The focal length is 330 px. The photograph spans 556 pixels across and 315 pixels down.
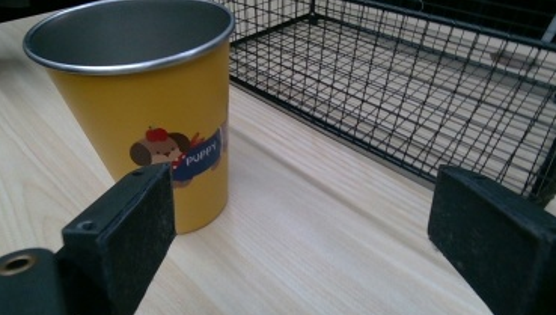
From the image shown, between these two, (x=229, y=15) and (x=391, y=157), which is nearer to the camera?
(x=229, y=15)

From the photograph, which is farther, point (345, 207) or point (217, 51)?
point (345, 207)

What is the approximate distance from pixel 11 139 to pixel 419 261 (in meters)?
0.309

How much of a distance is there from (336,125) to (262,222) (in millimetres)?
113

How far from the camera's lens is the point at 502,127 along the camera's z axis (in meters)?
0.276

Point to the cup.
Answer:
[142, 103]

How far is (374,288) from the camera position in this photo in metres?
0.173

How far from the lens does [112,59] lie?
6.96 inches

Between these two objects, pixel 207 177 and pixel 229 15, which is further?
pixel 207 177

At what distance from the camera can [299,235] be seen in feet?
0.642

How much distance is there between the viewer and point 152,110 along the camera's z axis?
128 millimetres

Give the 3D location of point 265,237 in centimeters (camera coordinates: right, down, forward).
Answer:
(-0.7, 4.7, 19.4)

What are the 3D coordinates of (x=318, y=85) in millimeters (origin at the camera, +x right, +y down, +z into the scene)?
(39, -71, 321)

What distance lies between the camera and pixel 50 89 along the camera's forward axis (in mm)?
312

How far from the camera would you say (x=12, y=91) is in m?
0.309

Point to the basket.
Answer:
[418,73]

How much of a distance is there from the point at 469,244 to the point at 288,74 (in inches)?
11.04

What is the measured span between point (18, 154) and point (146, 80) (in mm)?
196

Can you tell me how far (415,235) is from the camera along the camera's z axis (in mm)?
198
